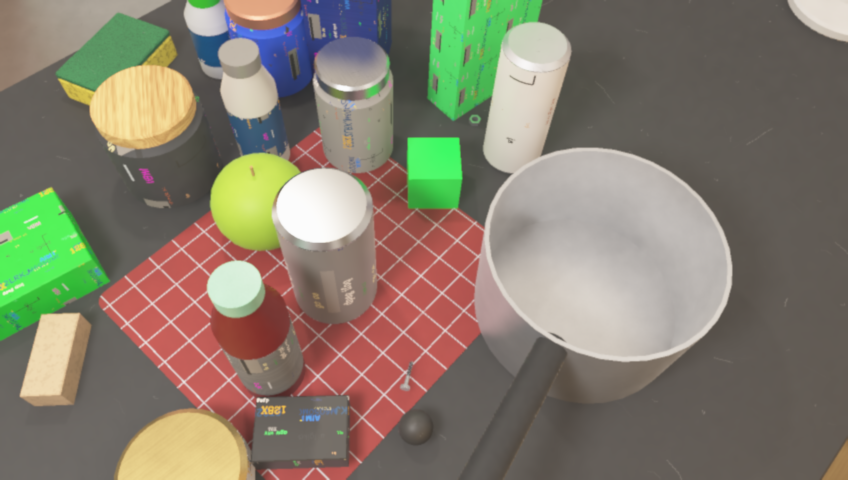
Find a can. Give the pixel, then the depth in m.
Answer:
[328, 243], 0.417 m

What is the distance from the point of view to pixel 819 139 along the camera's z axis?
0.639 metres

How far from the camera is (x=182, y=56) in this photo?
66.5 cm

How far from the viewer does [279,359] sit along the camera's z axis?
431 millimetres

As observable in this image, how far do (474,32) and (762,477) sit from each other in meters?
0.405

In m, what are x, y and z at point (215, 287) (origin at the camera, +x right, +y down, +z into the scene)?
(-0.118, 0.027, 0.375)

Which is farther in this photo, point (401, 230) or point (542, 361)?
point (401, 230)

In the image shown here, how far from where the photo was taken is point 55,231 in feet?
1.676

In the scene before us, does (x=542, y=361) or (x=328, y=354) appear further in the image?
(x=328, y=354)

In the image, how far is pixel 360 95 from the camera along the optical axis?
0.510 metres

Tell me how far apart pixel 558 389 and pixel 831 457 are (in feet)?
0.676

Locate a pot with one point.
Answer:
[590, 285]

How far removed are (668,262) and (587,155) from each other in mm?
116

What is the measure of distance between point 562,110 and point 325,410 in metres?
0.370

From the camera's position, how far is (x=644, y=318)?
52.8cm

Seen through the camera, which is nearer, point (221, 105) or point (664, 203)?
point (664, 203)

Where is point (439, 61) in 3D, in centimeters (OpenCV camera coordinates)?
(1.4, -16.0, 59.3)

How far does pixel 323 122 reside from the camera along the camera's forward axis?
1.805ft

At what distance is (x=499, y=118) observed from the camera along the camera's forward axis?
0.551 meters
